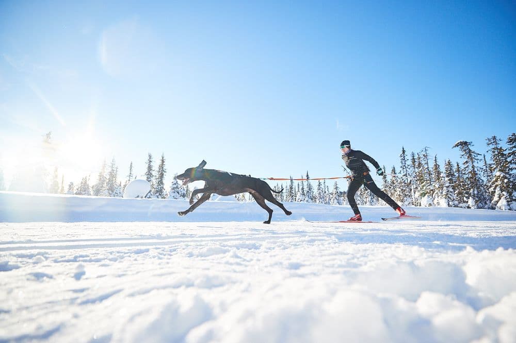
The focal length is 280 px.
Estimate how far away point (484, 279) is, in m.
1.40
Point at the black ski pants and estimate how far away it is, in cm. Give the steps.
Location: (370, 187)
Edge pixels: (348, 185), (399, 205)
Apparent size = sqrt((399 - 348)**2 + (205 - 185)**2) = 55 px
True size ~ 97.0 cm
Depth = focal length * true size / apparent size = 280 * 97.0 / 55 = 493.8 cm
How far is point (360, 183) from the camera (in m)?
5.01
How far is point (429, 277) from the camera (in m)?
1.46
